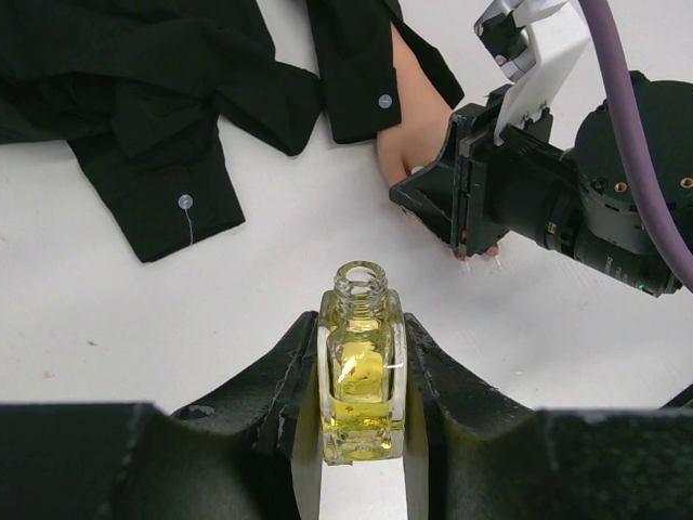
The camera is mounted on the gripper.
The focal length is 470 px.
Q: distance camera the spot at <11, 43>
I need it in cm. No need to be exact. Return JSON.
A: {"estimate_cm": 38}
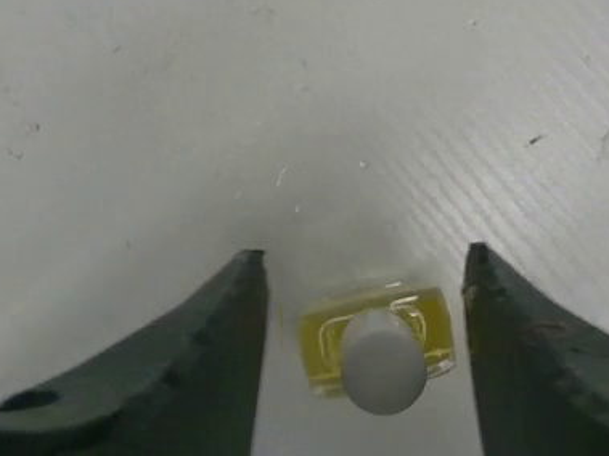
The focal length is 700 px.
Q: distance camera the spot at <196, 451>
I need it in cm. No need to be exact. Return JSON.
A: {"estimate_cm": 9}
